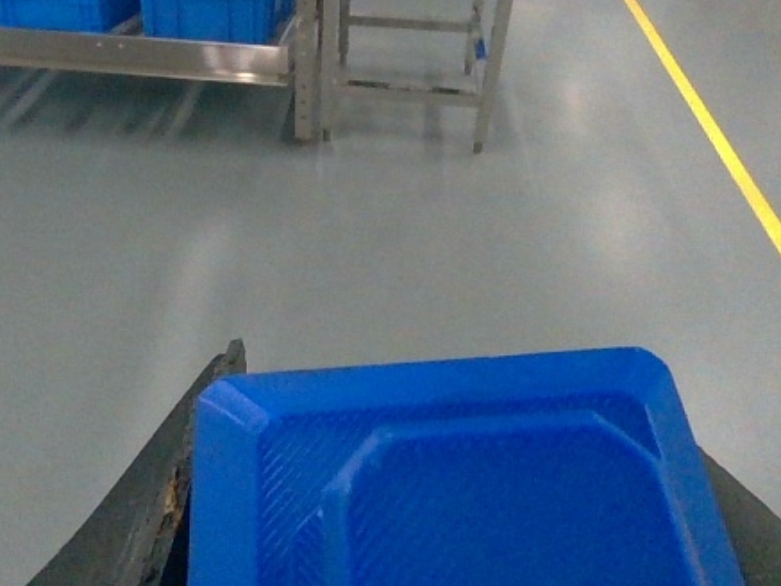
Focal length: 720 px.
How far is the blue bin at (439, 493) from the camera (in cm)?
6.5
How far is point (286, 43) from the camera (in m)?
1.913
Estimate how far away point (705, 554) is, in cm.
6.2
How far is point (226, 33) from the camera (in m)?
1.872
